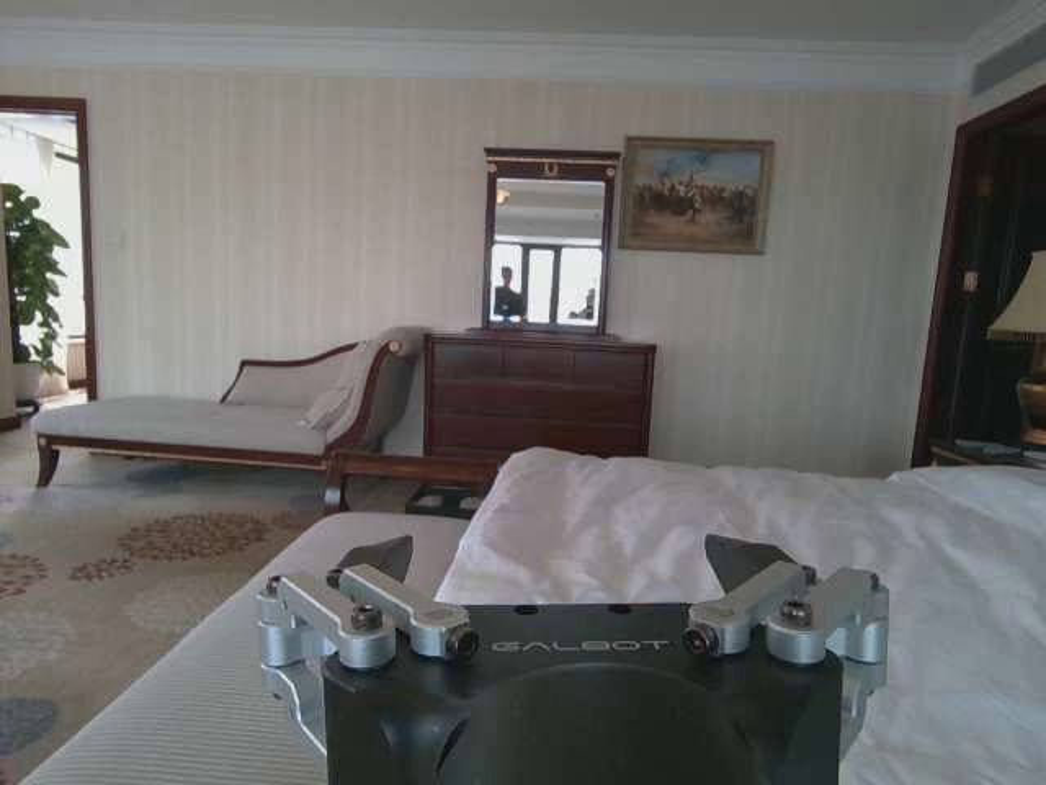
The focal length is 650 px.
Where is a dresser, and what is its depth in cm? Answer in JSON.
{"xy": [507, 391], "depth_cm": 323.2}
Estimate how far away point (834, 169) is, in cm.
347.1
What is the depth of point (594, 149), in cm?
351.3
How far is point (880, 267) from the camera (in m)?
3.527
